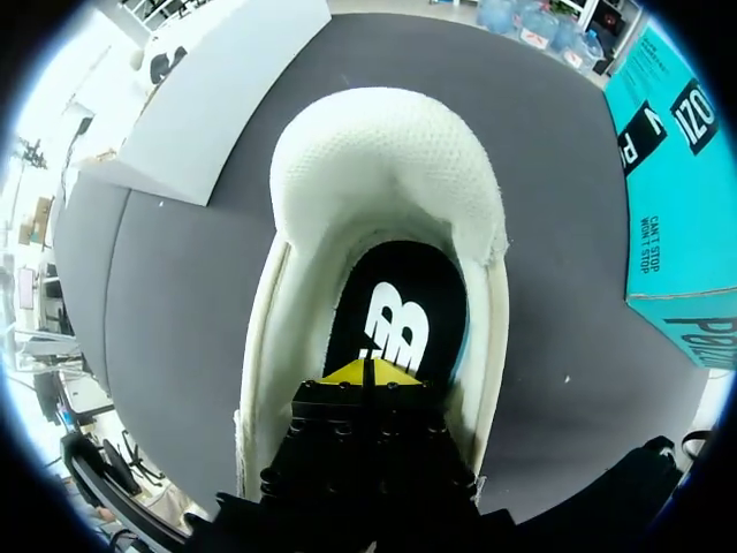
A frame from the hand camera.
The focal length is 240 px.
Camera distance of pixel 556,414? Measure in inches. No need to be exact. 5 inches
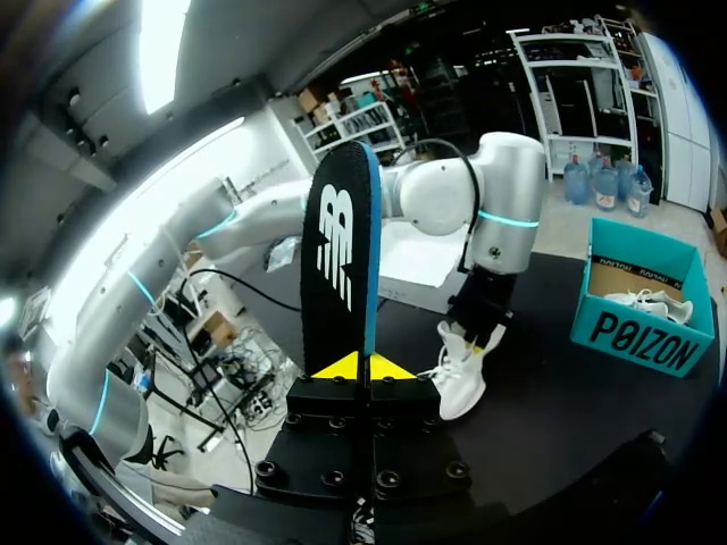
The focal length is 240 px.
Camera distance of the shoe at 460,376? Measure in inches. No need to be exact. 16 inches
